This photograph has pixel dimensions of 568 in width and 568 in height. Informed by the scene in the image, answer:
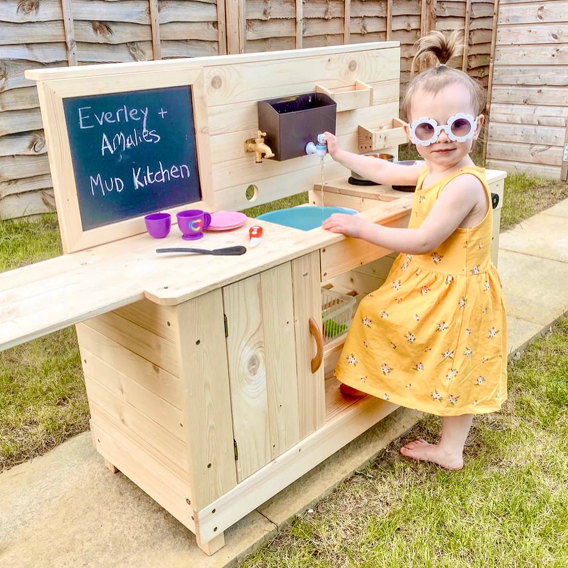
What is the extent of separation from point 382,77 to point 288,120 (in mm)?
764

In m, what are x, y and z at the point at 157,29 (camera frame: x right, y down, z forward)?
(-0.94, -1.88, 4.57)

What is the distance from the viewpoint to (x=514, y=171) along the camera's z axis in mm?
5992

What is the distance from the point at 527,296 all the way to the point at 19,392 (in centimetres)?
253

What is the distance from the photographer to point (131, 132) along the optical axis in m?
1.81

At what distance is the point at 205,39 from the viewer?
4852 mm

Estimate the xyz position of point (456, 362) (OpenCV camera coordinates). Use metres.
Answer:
(0.52, 0.24, 1.86)

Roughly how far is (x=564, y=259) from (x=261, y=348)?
2.81m

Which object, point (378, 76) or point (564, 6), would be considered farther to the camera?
point (564, 6)

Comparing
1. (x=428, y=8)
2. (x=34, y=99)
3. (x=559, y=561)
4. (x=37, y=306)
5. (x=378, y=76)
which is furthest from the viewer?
(x=428, y=8)

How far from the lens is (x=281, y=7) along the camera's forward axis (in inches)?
204

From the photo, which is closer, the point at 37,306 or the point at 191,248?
the point at 37,306

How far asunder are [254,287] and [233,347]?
6.5 inches

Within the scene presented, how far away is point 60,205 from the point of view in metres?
1.69

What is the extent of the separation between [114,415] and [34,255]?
2.36 metres

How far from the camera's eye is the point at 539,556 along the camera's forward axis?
1.67 metres

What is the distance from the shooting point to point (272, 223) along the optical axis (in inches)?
79.8

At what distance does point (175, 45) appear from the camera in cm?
472

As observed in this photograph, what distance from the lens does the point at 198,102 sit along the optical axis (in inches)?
77.1

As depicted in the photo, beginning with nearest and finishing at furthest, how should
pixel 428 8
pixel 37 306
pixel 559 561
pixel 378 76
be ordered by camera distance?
pixel 37 306 < pixel 559 561 < pixel 378 76 < pixel 428 8

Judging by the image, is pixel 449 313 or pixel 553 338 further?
pixel 553 338

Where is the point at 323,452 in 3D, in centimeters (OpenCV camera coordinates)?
(13, 54, 200)

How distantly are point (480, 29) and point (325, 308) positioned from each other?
227 inches
